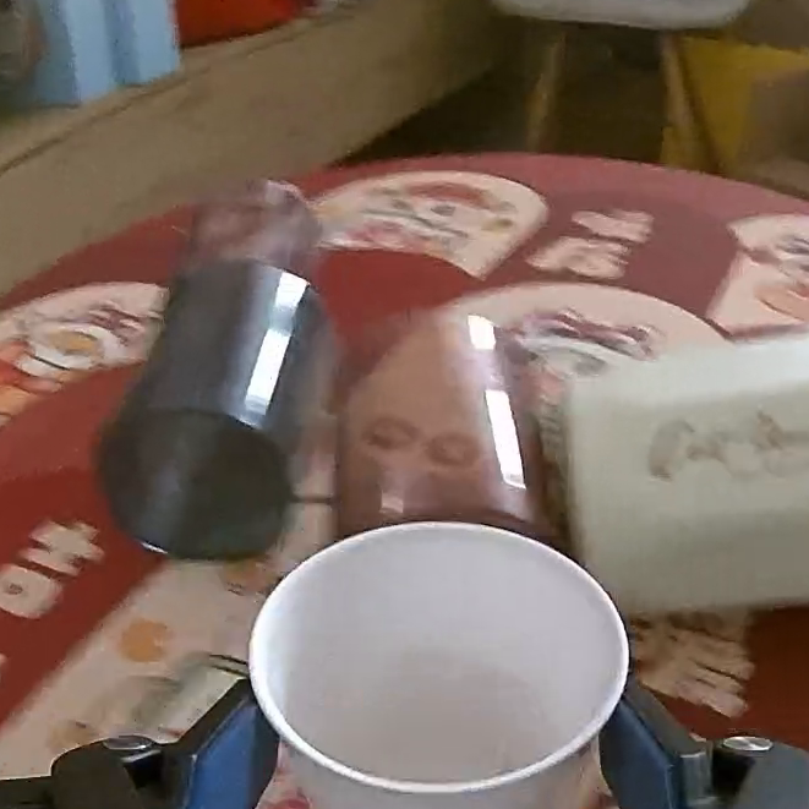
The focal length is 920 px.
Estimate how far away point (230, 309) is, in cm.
29.9
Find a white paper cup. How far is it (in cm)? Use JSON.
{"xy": [436, 672], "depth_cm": 15.5}
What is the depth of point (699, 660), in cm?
24.8
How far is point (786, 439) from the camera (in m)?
0.21
